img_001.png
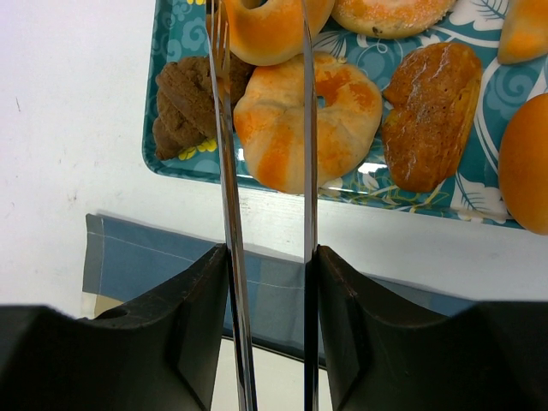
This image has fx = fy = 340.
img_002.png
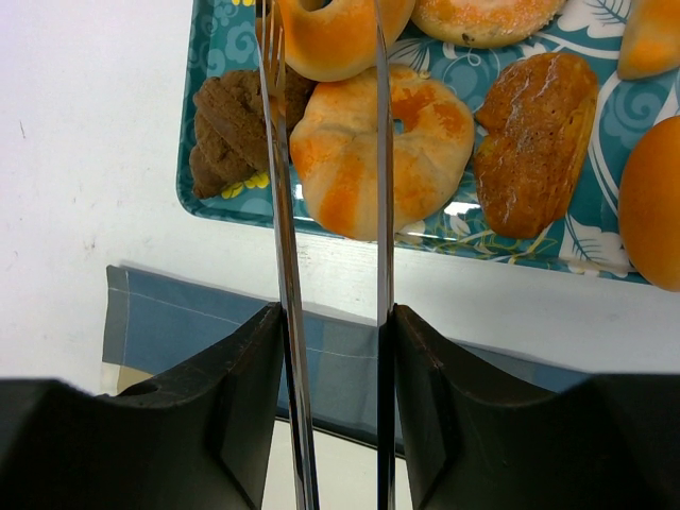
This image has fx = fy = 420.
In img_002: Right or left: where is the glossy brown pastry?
right

